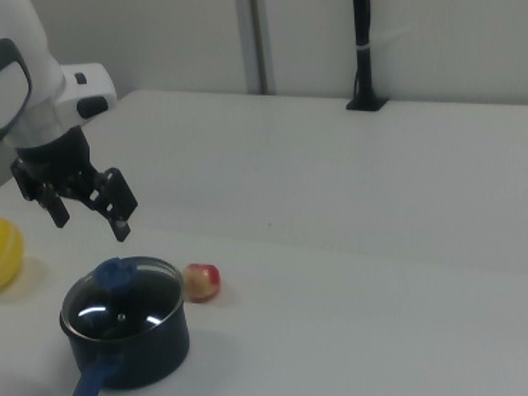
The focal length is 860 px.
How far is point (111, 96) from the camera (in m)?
0.907
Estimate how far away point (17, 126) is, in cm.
88.4
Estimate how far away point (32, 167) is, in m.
0.942
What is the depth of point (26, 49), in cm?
83.2
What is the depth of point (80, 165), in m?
0.954
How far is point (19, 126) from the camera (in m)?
0.884
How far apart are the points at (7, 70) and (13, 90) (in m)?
0.020
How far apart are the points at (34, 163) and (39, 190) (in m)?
0.117
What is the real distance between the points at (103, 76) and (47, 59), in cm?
6.9
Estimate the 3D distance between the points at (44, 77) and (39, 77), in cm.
0.8
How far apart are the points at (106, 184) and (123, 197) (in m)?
0.032
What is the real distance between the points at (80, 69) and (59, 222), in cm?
21.6
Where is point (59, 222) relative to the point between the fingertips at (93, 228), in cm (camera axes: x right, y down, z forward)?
-4.4, -0.8, 0.8
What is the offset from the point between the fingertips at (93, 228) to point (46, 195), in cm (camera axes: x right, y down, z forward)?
-4.8, -3.6, -4.6
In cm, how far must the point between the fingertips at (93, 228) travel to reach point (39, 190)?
7.9
